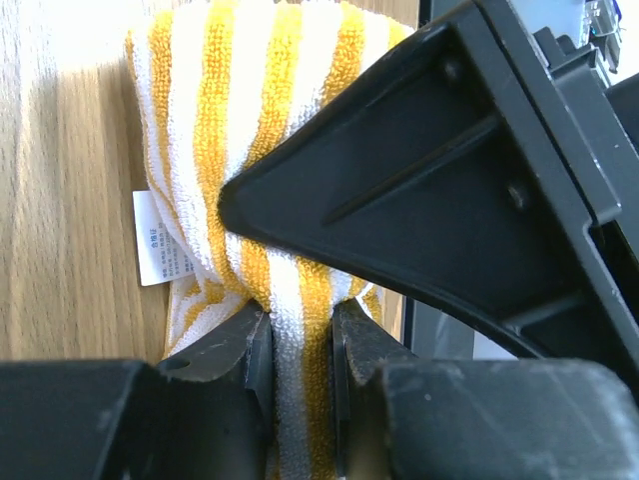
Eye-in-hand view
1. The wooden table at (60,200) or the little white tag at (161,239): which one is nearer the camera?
the wooden table
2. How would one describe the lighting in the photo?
The scene is brightly lit, with a pale glare on the wooden surface near the top left.
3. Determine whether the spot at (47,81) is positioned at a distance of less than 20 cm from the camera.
yes
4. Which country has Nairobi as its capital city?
Nairobi is the capital city of Kenya.
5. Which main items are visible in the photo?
A towel, a tag, a wooden surface and black gripper parts
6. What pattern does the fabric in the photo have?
Yellow and white stripes
